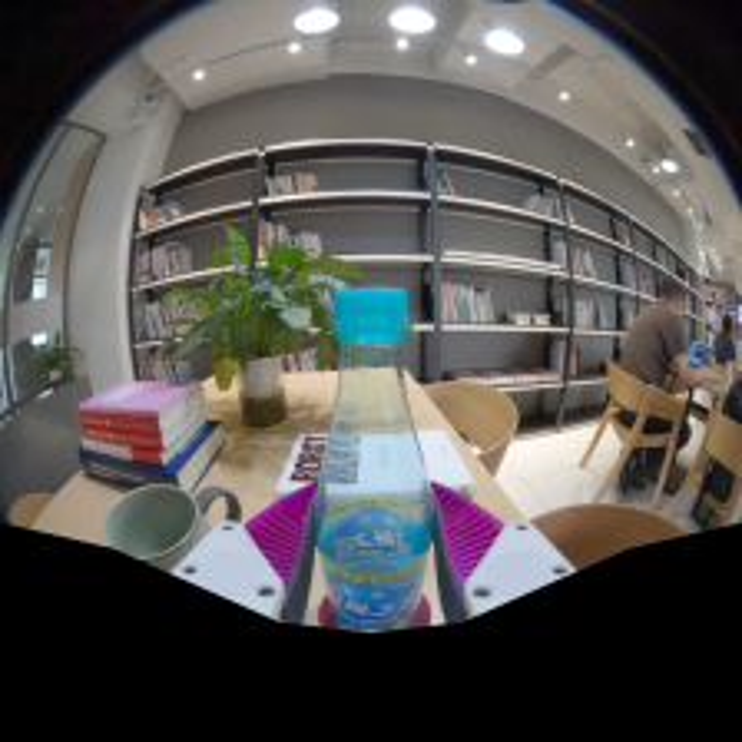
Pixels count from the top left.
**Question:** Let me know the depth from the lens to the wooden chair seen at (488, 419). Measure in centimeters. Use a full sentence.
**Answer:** The wooden chair seen at (488, 419) appears at a camera distance of 72 cm.

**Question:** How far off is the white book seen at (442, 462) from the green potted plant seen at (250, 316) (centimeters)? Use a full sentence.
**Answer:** Taking depth into account, the green potted plant seen at (250, 316) and the white book seen at (442, 462) are 34 cm apart.

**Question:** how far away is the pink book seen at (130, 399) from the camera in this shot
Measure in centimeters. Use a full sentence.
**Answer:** In camera coordinates, the pink book seen at (130, 399) has a depth of 30 cm.

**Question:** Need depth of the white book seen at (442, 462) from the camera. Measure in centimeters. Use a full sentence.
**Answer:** Seen from the camera, the white book seen at (442, 462) lies at a depth of 37 cm.

